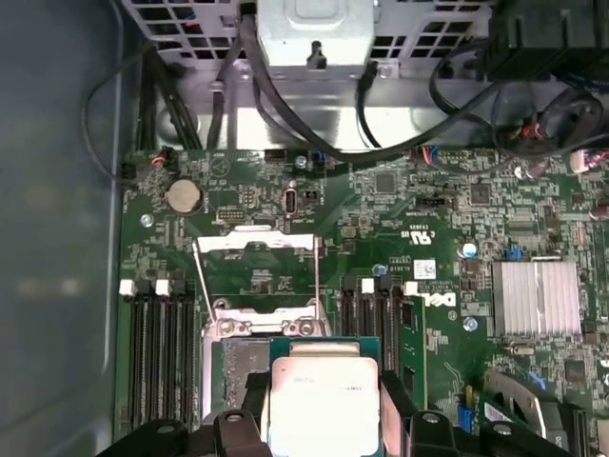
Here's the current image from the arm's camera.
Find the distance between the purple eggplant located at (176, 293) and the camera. I'd need a view that shows the purple eggplant, and this one doesn't.
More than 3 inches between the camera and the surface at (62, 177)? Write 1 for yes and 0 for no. 1
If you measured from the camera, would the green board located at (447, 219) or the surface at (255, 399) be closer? the surface at (255, 399)
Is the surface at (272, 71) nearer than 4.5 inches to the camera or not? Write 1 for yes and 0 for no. 0
